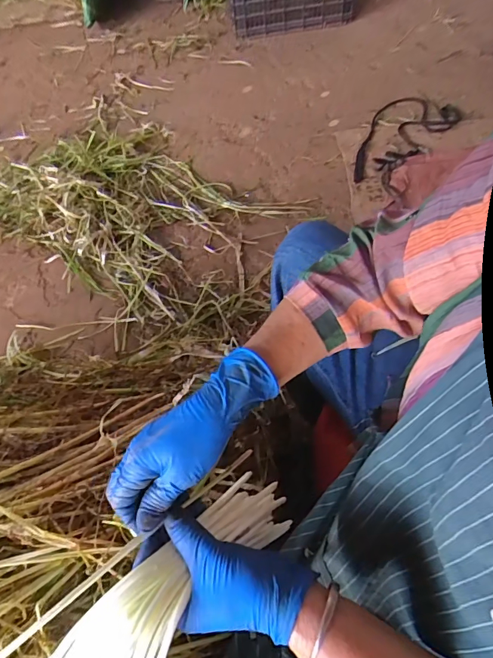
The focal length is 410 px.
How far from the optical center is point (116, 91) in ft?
4.912

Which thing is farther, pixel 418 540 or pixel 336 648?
pixel 418 540

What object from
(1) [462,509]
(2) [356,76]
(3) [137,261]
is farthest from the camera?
(2) [356,76]

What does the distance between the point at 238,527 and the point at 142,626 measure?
95 mm

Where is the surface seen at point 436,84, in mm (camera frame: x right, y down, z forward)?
(612, -789, 1331)

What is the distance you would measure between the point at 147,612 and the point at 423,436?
0.234m

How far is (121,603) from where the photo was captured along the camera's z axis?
0.950 feet

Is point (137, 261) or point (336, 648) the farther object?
point (137, 261)

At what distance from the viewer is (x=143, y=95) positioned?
147.4 centimetres

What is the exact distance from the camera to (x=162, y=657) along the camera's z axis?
0.910ft

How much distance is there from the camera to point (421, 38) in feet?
4.751

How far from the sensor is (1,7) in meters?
1.847

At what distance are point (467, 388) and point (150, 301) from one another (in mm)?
819

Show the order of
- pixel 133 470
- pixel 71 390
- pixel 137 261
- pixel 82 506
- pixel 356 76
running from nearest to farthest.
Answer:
pixel 133 470 → pixel 82 506 → pixel 71 390 → pixel 137 261 → pixel 356 76

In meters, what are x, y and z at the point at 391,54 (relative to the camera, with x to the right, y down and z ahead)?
(0.497, -0.943, 1.414)

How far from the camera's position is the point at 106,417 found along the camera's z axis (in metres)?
0.501

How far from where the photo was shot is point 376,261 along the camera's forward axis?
1.165 feet

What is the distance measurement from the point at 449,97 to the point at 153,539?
1.492 m

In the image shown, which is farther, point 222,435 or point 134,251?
point 134,251

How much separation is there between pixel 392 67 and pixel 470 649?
1600mm

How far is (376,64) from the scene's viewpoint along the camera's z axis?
4.585 feet

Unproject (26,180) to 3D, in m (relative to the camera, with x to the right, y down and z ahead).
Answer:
(-0.640, -0.433, 1.199)

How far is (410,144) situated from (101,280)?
955mm
